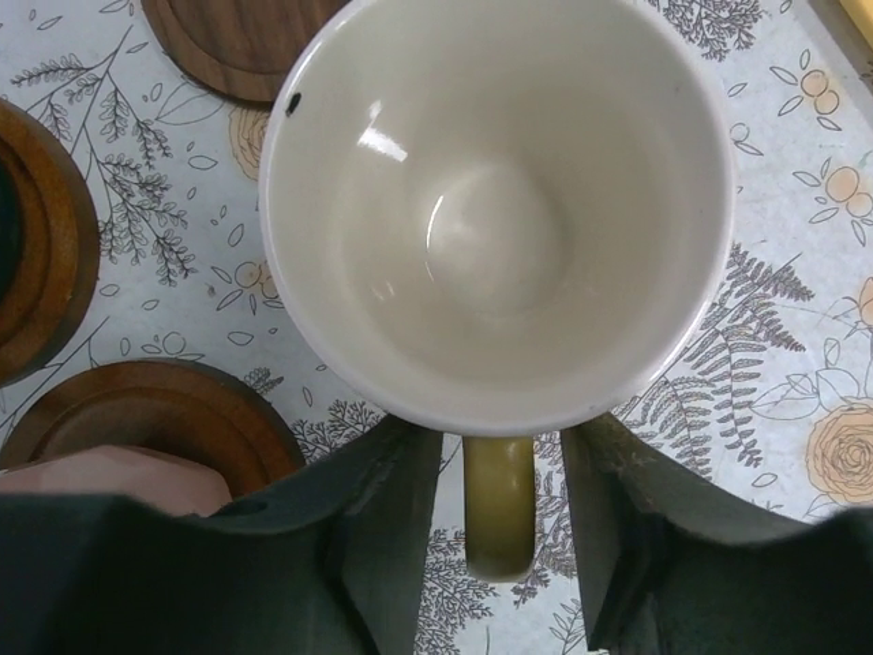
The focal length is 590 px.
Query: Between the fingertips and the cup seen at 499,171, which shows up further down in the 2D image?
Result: The fingertips.
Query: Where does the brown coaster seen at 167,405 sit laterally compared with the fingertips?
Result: 116 millimetres left.
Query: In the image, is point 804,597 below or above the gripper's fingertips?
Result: Below.
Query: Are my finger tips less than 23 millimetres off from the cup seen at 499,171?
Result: No.
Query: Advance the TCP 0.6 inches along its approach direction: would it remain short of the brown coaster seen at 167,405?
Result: Yes.
